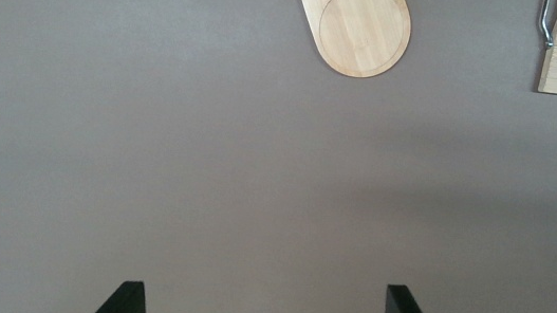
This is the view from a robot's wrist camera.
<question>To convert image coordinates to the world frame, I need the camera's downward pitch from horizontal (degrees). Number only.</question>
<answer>77</answer>
